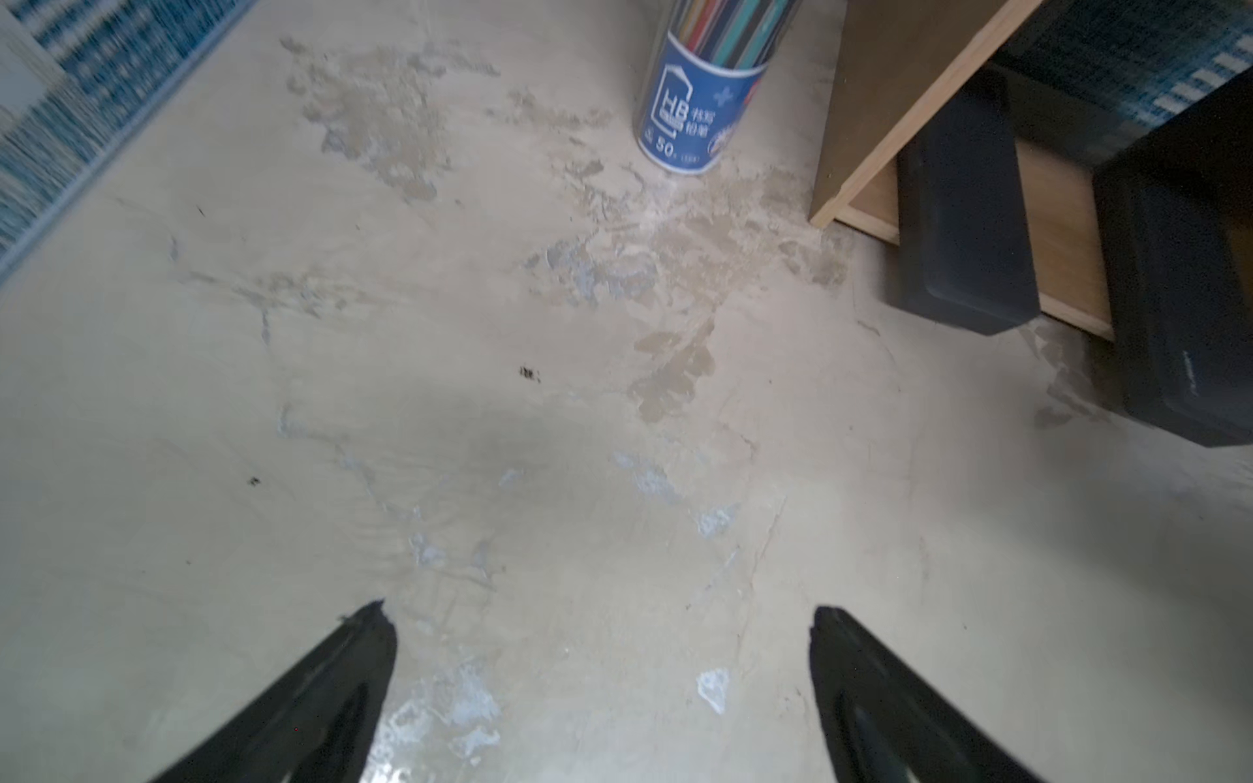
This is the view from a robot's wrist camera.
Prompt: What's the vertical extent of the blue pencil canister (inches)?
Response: 2.6

